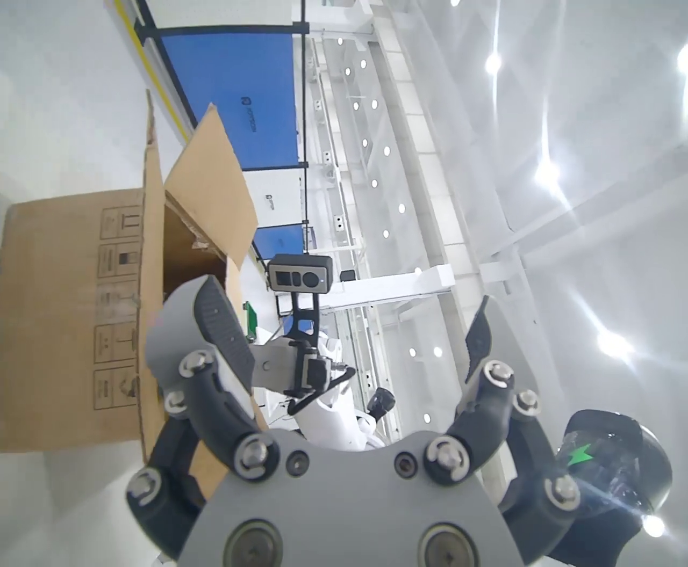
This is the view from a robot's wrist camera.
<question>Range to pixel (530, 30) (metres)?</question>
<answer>approximately 3.235 m</answer>
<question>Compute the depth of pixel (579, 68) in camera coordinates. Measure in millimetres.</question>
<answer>approximately 2853 mm</answer>
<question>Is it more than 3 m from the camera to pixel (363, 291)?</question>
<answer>yep</answer>
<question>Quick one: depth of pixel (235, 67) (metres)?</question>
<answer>approximately 1.912 m</answer>
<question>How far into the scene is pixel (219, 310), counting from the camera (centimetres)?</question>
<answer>approximately 9.7 cm</answer>
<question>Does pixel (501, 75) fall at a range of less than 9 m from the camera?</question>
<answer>yep</answer>
